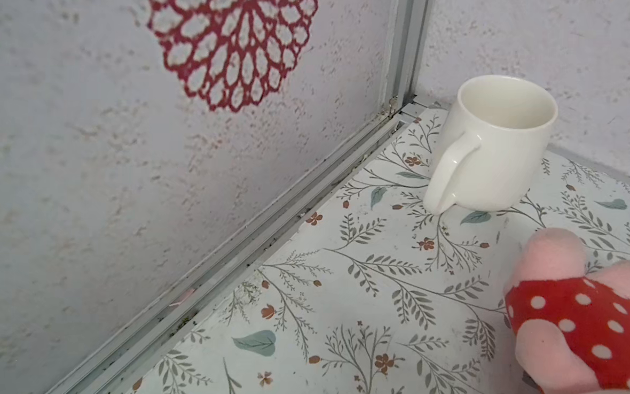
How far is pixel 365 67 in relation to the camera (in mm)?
449

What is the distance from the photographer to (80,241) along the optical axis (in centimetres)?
26.0

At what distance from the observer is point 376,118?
0.505 m

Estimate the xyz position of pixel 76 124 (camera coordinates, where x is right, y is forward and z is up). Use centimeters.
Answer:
(-14.9, 22.8, 4.1)

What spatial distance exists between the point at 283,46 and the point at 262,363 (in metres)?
0.253

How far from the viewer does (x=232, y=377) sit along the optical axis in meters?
0.247

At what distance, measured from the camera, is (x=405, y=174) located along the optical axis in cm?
38.2

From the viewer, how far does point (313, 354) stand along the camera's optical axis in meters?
0.256

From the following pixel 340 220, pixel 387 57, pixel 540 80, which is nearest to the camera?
pixel 340 220

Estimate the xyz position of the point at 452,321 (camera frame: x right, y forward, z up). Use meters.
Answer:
(0.106, 0.270, -0.091)

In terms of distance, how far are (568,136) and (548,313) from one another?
0.945 ft

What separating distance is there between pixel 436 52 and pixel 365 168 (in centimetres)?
19.6

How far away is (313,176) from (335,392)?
0.249 m

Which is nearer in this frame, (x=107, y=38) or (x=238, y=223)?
(x=107, y=38)

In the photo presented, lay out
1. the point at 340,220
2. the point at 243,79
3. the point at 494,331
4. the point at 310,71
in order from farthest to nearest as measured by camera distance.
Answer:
the point at 310,71, the point at 340,220, the point at 243,79, the point at 494,331

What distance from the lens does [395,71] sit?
1.608 ft

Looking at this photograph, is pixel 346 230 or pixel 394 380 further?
pixel 346 230

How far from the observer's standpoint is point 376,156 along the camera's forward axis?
404 millimetres

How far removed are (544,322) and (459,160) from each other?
0.472ft

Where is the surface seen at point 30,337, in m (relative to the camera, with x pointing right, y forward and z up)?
(-0.211, 0.258, -0.098)

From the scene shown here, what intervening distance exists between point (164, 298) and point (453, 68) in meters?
0.424

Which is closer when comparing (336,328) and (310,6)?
(336,328)

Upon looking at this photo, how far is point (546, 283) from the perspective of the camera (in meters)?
0.219
